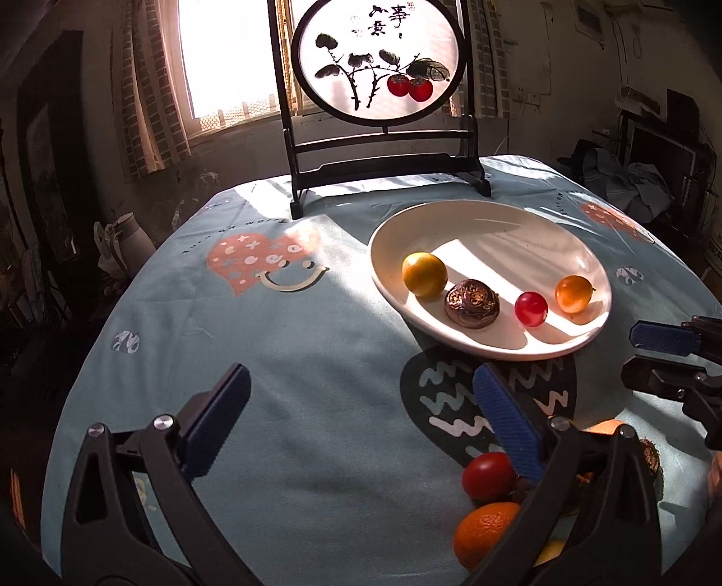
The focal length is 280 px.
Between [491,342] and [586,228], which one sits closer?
[491,342]

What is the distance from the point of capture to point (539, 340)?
0.19 meters

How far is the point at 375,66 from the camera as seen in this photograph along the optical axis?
367mm

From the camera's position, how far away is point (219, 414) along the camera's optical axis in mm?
79

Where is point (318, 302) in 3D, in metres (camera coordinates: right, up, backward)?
(-0.041, -0.016, -0.265)

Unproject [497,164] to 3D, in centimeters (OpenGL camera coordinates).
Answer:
(34.8, 31.0, -59.7)

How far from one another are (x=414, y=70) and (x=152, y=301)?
532mm

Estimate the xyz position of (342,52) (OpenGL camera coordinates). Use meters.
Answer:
(-0.032, 0.403, -0.353)

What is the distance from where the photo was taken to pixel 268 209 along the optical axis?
18.77 inches

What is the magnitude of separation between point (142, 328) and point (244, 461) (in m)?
0.21

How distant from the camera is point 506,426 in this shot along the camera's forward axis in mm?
78

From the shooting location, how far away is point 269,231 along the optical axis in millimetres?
390

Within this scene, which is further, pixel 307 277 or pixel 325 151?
pixel 325 151

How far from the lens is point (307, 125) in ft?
3.09

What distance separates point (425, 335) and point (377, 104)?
0.41m

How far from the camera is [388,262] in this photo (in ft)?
0.91

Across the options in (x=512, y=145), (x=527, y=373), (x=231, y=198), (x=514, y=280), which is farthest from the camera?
(x=512, y=145)

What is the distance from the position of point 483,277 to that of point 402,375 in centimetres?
13.7

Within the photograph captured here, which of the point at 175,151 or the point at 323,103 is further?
the point at 175,151

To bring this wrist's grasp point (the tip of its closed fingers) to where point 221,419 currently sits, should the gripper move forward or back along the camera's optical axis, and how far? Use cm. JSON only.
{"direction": "back", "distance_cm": 5.1}

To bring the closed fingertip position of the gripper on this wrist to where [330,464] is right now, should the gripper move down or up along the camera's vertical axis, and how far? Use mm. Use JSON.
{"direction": "down", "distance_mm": 75}

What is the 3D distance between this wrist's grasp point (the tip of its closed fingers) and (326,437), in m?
0.07

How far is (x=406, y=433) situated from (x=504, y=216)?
302mm

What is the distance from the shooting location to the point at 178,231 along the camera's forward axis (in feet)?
1.45

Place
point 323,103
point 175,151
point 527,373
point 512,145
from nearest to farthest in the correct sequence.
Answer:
point 527,373 → point 323,103 → point 175,151 → point 512,145

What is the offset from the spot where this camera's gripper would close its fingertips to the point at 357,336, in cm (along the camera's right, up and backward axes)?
(-0.3, -0.7, -9.6)

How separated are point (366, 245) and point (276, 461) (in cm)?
26.2
